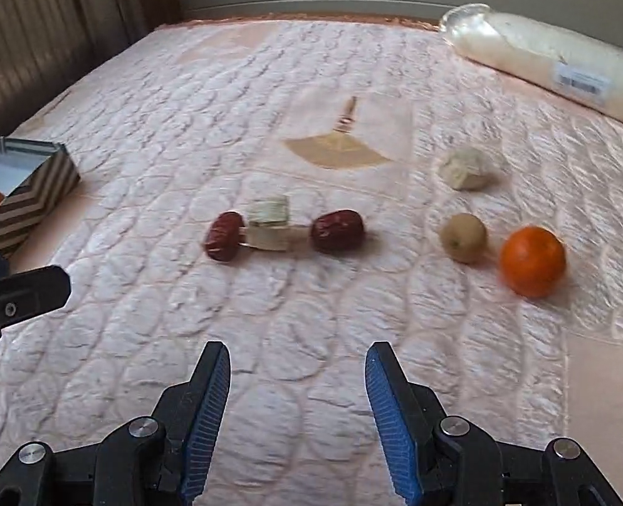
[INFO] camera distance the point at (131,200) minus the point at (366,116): -5 cm
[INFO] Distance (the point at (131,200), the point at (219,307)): 12 cm
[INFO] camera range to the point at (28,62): 45 cm
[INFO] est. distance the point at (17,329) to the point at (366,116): 29 cm
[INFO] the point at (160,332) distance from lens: 17 cm
